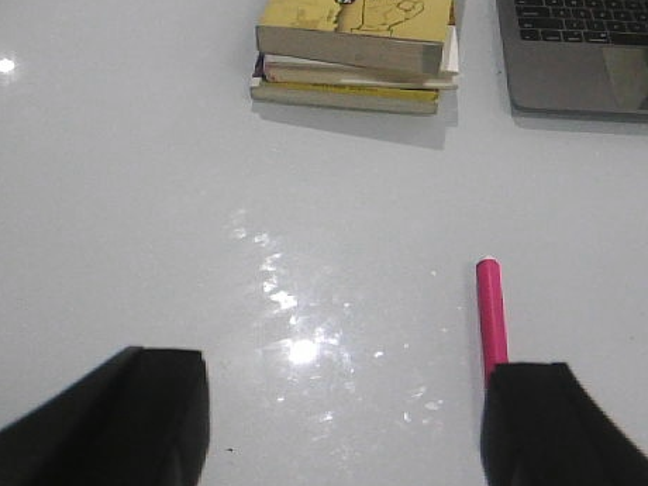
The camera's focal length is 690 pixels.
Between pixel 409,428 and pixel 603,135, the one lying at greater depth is pixel 603,135.
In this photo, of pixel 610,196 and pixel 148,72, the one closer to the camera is pixel 610,196.
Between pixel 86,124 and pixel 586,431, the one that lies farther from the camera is pixel 86,124.
